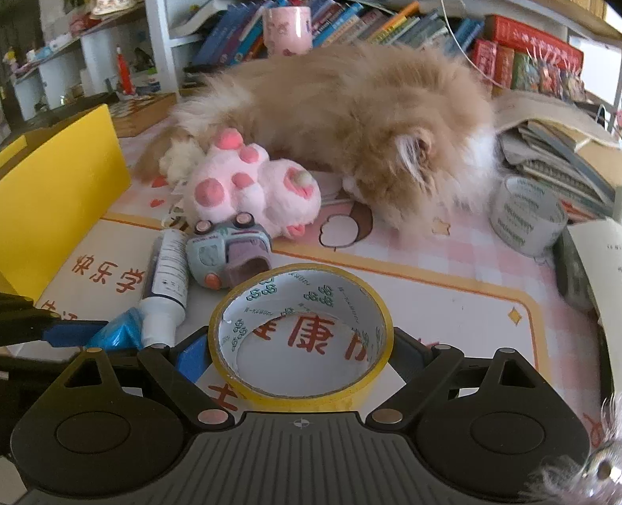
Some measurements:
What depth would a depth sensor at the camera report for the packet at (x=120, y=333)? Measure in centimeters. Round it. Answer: 15 cm
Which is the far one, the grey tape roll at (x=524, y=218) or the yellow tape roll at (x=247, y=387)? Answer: the grey tape roll
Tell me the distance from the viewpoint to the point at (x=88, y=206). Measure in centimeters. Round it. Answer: 26 cm
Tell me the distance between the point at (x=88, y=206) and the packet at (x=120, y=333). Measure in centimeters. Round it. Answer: 20 cm
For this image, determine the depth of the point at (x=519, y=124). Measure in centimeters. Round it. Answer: 27 cm
